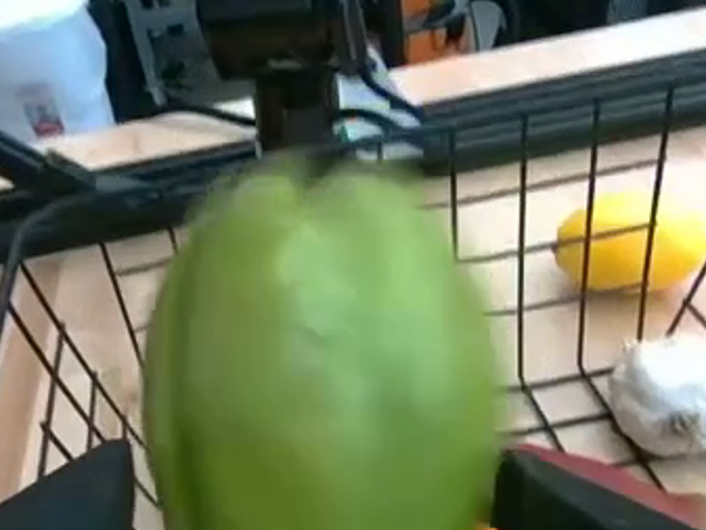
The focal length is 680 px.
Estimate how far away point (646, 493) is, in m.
0.229
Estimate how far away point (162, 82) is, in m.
2.418
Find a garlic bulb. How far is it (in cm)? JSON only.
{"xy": [675, 394], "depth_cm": 25.6}
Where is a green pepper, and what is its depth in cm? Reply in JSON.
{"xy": [317, 413], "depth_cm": 8.8}
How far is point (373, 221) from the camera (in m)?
0.099
